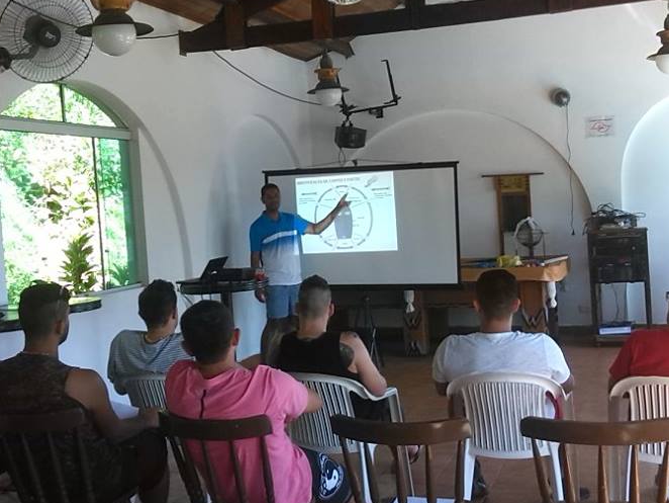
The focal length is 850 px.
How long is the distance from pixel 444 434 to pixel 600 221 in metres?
5.78

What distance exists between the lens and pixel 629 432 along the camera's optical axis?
232 centimetres

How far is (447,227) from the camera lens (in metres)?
7.20

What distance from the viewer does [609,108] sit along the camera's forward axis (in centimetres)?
816

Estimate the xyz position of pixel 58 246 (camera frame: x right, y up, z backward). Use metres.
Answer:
(-1.81, 0.03, -5.54)

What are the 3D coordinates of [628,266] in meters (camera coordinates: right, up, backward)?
(2.61, -0.13, -7.58)

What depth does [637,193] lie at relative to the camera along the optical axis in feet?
27.1

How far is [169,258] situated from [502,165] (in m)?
3.74

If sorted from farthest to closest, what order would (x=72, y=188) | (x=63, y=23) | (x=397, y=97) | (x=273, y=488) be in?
(x=397, y=97), (x=72, y=188), (x=63, y=23), (x=273, y=488)

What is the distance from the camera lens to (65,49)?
4.73 metres

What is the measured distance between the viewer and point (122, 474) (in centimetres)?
302

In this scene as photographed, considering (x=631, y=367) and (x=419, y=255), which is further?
(x=419, y=255)

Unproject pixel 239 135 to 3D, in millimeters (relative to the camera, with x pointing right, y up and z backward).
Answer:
(-865, 1052, -7666)

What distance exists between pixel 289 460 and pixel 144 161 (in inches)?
151

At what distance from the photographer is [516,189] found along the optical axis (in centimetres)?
850

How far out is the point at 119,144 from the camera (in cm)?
617

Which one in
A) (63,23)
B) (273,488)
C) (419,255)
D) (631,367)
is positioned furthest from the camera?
(419,255)

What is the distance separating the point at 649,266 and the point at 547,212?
1095 mm

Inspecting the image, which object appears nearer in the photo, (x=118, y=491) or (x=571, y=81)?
(x=118, y=491)

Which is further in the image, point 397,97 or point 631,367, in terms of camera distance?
point 397,97

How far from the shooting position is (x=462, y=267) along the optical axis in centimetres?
762

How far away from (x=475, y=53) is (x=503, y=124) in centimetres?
78

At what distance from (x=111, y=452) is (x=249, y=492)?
563 millimetres
